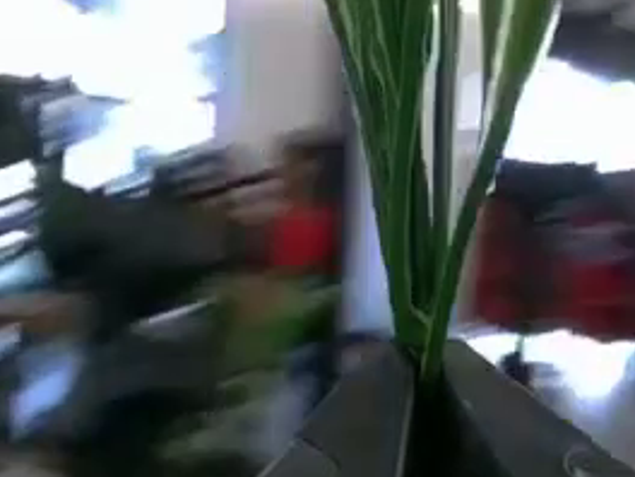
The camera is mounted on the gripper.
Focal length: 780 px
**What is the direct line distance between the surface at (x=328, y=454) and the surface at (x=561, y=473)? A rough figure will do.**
2 cm.

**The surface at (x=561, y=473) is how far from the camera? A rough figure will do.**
7 cm.

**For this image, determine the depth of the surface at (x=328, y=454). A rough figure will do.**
7 cm.

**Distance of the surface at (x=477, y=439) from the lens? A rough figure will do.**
8 cm.

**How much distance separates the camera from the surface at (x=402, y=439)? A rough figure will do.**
7 cm.

